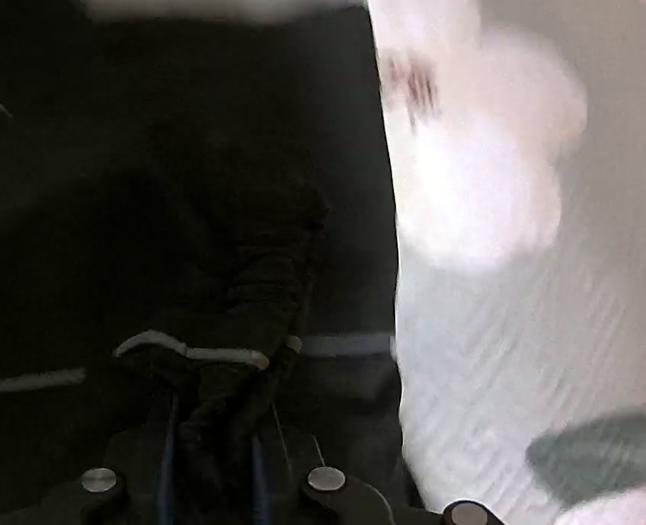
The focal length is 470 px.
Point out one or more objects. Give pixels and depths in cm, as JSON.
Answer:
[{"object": "jacket", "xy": [137, 160], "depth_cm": 16.6}]

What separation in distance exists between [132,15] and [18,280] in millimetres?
148

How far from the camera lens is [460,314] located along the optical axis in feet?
0.57

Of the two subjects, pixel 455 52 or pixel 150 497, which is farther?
pixel 455 52

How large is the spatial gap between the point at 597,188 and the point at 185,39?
0.679 ft

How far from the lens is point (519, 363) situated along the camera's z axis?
17.0 cm

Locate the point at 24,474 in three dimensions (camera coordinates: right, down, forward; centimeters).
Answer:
(-10.1, 7.6, 12.8)

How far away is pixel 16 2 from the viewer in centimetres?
19.3

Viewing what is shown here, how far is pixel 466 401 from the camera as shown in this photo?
0.17 meters

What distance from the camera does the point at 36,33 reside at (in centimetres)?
18.9

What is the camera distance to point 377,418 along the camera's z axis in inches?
6.00

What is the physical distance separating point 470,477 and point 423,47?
0.627 ft

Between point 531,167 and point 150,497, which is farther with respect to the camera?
point 531,167

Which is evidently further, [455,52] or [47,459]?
[455,52]

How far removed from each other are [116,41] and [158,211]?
0.10m

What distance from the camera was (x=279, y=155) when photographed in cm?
17.3

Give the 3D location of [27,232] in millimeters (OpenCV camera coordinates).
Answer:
(-114, -13, 157)

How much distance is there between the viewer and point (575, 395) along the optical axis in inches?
6.56
